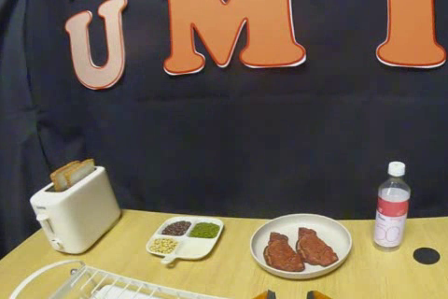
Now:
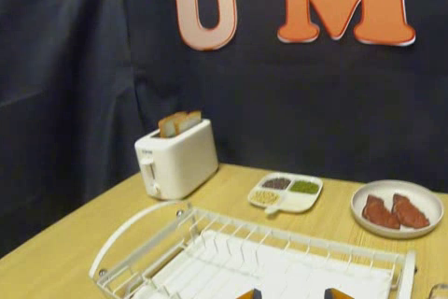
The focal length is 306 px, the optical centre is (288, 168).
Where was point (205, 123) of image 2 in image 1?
[99, 171]
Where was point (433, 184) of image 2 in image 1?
[341, 213]
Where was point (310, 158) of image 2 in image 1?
[212, 196]
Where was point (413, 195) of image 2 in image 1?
[319, 228]
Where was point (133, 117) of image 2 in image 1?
[39, 164]
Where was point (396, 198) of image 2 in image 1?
[301, 233]
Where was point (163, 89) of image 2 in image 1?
[66, 132]
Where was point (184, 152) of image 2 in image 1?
[78, 205]
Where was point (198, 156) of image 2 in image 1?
[95, 206]
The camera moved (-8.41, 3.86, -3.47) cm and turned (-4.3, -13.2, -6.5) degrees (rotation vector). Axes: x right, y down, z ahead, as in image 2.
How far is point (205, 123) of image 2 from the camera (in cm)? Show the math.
Match in image 1: (99, 171)
Lens distortion: too large to triangulate
Depth ≈ 73.4 cm
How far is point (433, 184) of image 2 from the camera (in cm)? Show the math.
Match in image 1: (341, 213)
Lens distortion: too large to triangulate
Depth ≈ 71.5 cm
